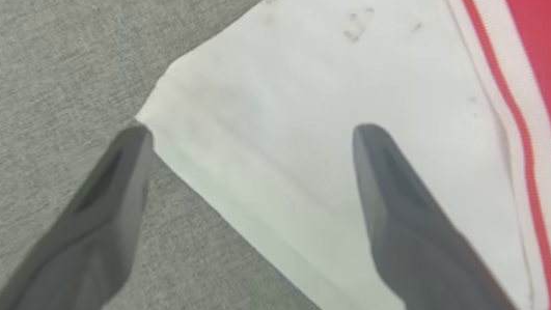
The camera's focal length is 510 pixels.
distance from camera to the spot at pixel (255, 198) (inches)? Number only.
6.8

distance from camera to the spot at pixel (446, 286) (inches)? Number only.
2.8

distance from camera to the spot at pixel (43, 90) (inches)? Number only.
7.0

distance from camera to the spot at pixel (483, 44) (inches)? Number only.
6.9

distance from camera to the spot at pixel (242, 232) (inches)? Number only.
6.8

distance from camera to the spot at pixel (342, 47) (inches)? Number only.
7.0

